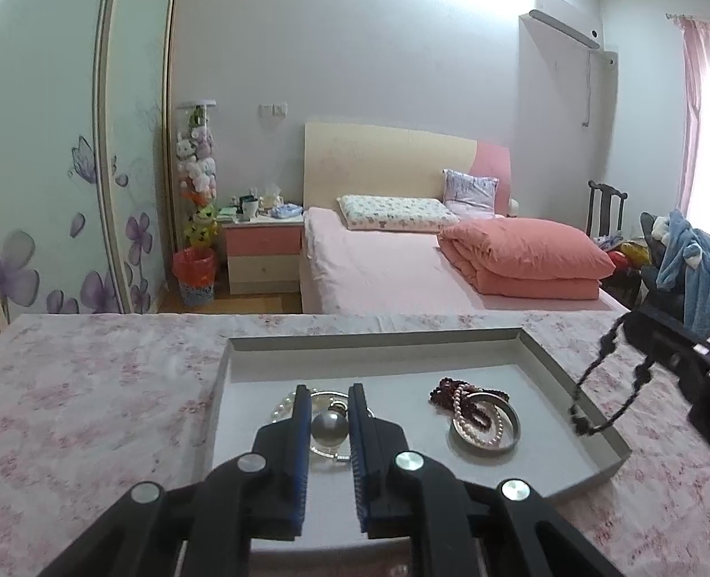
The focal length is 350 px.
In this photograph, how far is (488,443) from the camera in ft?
0.826

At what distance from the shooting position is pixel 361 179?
7.097 ft

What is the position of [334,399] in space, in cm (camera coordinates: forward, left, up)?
(29.6, 1.8, -9.8)

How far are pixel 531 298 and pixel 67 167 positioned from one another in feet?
6.039

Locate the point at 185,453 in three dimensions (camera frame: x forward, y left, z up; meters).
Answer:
(0.221, 0.128, -0.125)

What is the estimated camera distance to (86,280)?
41.73 inches

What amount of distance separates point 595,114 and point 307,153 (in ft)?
8.532

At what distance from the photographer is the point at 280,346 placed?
1.059 feet

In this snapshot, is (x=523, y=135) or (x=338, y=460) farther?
(x=523, y=135)

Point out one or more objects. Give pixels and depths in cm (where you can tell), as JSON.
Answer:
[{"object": "grey tray", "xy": [597, 416], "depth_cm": 24.7}, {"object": "round silver pendant", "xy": [329, 432], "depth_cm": 11.4}, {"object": "dark bead strand", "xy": [643, 374]}]

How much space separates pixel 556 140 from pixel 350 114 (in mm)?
1717

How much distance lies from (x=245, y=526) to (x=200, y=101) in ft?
7.263

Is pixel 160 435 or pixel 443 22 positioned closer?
pixel 160 435

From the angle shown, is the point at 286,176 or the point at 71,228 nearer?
the point at 71,228

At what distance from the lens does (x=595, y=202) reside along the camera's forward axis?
2.210 metres

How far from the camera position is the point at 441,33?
1880mm

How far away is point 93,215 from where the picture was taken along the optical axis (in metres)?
1.097

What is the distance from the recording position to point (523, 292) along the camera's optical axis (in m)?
1.259
